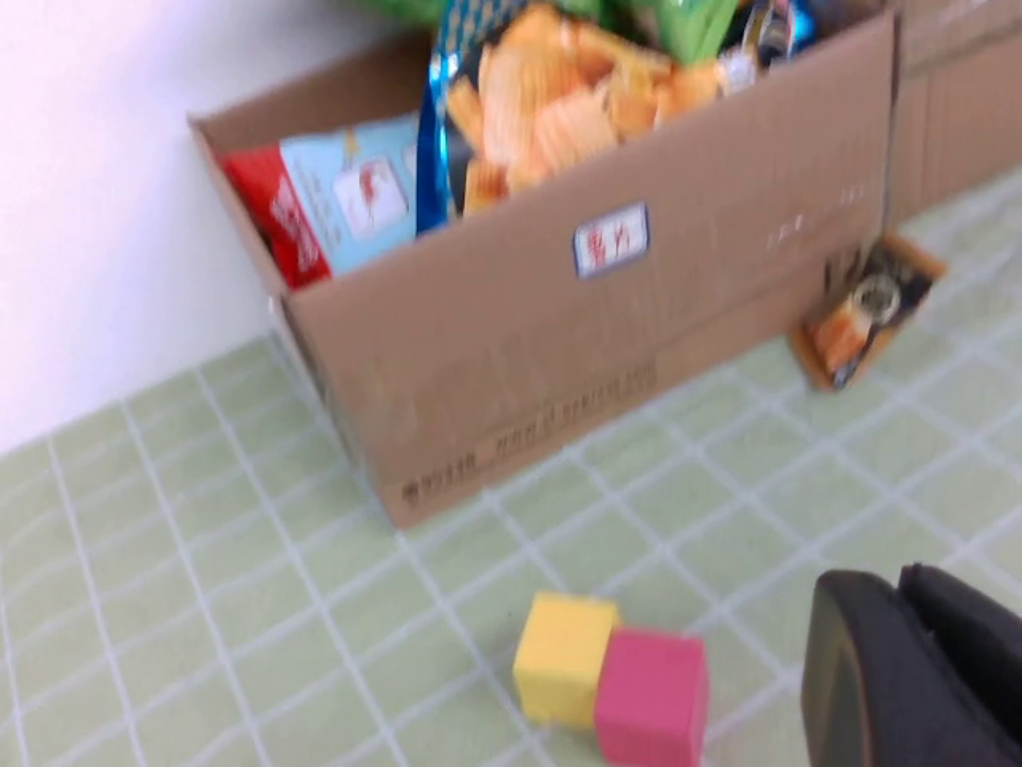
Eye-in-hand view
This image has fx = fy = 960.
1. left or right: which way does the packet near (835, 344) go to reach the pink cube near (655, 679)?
left
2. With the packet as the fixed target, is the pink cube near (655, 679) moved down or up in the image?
up
